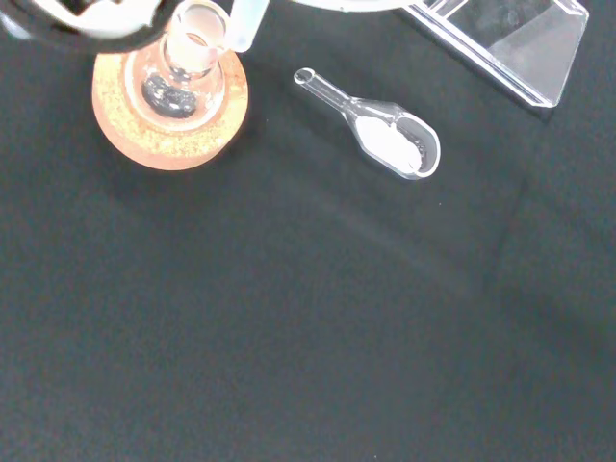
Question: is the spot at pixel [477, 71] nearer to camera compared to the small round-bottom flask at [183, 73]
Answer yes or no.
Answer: No

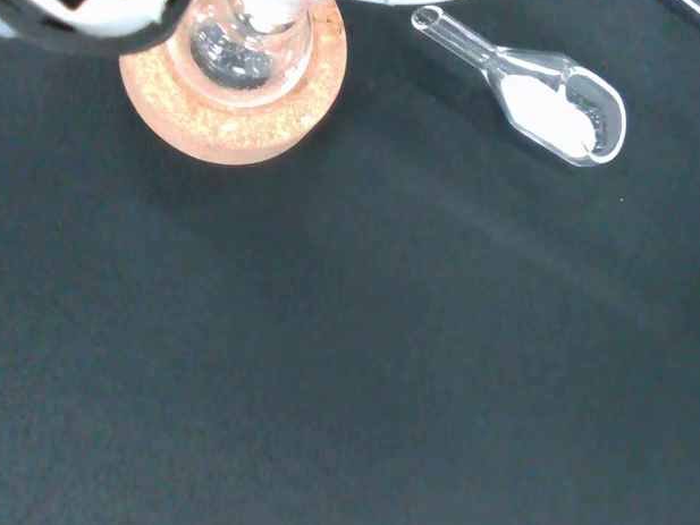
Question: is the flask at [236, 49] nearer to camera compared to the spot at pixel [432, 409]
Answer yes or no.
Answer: Yes

